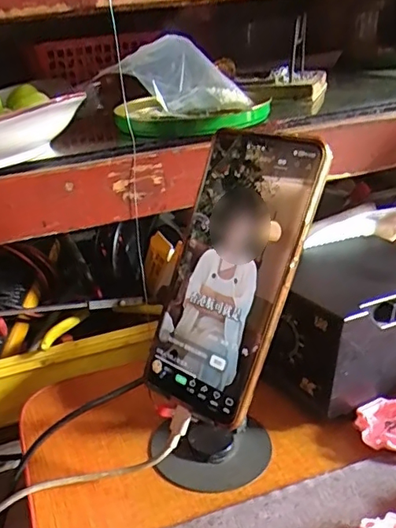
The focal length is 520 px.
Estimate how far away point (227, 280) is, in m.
0.300
